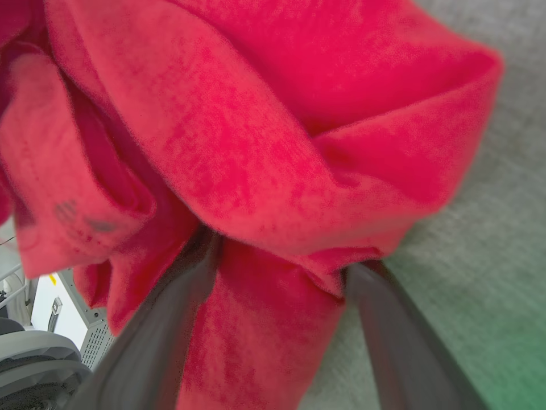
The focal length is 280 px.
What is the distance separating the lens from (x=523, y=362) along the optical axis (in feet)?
0.19

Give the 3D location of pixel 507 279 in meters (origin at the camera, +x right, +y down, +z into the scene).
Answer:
(0.048, 0.015, 0.056)

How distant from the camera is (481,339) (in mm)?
62

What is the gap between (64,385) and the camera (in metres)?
0.25

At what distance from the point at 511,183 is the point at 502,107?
14 millimetres

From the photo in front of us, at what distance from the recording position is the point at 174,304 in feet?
0.24

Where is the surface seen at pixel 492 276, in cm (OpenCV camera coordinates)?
(4.6, 1.5, 5.8)

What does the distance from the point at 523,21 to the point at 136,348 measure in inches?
3.92

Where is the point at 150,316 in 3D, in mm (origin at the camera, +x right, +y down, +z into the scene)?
(-31, 28, 69)

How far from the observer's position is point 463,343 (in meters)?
0.07

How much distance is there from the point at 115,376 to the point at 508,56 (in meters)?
0.10

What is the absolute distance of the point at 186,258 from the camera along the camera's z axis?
0.09m

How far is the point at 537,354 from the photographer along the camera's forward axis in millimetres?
55

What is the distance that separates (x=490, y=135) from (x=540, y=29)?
1.9cm

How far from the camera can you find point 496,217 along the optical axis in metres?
0.06

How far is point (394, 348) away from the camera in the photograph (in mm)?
63

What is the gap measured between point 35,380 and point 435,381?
297 mm
